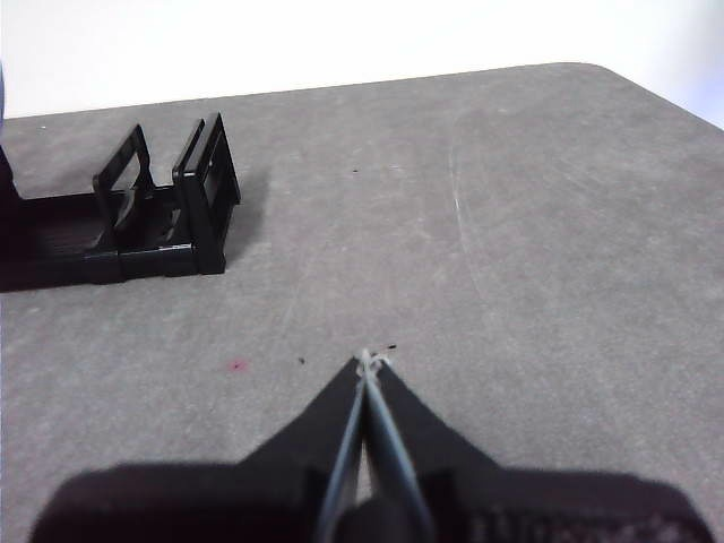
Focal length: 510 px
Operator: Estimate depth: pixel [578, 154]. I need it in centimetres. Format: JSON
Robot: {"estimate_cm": 49}
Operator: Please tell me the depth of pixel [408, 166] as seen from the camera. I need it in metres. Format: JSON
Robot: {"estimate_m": 0.49}
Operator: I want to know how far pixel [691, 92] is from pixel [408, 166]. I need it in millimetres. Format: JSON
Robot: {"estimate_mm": 564}
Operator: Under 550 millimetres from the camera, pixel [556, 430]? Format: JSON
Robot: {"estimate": true}
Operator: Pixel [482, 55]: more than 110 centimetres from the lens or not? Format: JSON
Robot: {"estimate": false}
